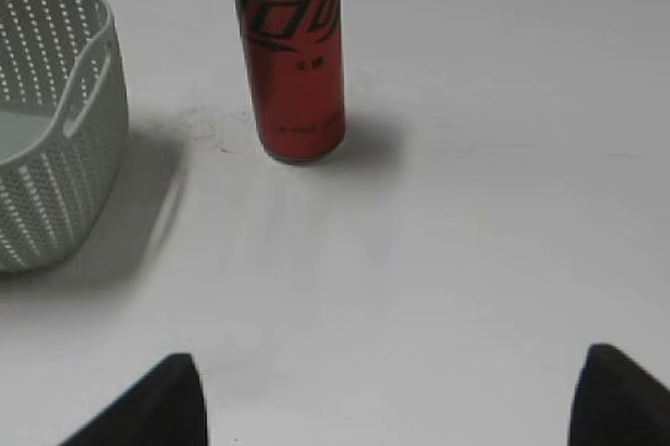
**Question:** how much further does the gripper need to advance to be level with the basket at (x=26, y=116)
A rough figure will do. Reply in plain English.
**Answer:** Around 36 centimeters forward.

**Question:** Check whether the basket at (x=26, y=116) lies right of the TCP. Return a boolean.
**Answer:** false

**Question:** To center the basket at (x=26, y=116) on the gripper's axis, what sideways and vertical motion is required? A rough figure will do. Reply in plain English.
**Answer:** Go 22 centimeters left and 4 centimeters down.

